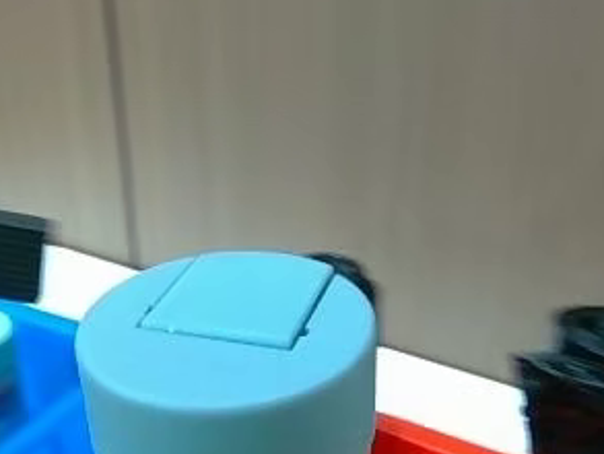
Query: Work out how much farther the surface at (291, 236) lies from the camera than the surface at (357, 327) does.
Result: 0.480 m.
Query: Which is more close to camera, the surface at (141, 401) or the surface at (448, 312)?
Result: The surface at (141, 401).
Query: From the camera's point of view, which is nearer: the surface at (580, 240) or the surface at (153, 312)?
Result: The surface at (153, 312).
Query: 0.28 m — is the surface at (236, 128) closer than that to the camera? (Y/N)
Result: N.
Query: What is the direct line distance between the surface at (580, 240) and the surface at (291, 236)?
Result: 0.201 m.
